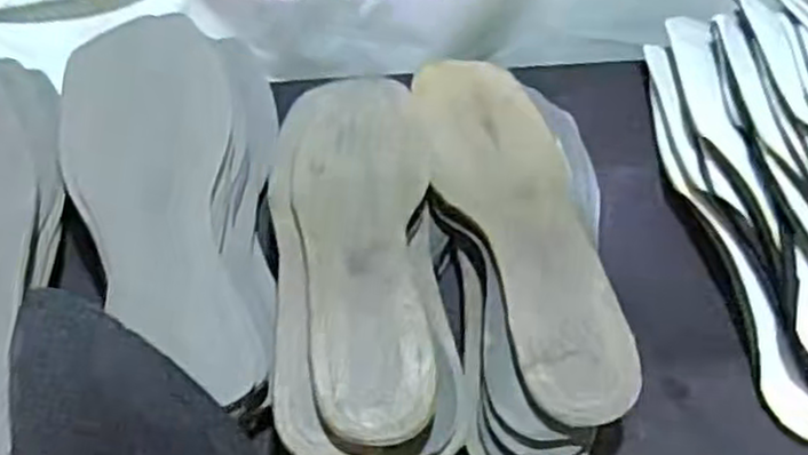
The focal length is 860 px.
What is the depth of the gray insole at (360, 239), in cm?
44.1
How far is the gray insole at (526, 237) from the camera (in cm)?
47.1
